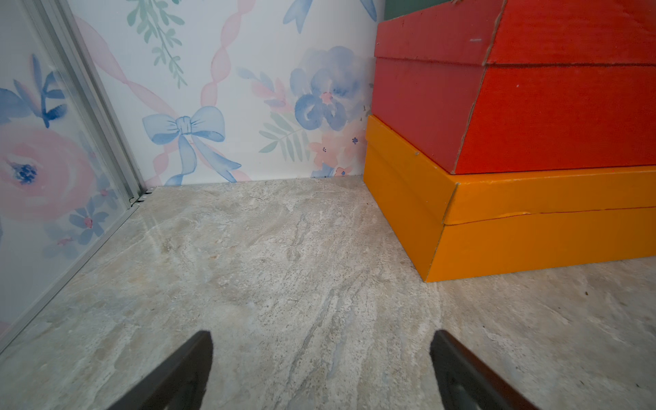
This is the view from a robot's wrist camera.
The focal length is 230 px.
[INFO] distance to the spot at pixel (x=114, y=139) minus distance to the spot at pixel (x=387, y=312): 6.5 inches
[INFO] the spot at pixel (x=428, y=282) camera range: 9.9 inches
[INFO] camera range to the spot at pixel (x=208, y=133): 16.9 inches
